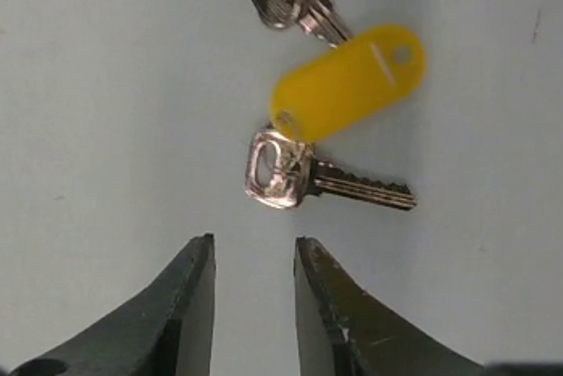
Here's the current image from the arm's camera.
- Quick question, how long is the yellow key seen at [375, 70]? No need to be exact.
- 5 cm
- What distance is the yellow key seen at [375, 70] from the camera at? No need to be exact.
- 19 cm
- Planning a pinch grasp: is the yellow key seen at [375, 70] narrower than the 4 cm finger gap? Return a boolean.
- True
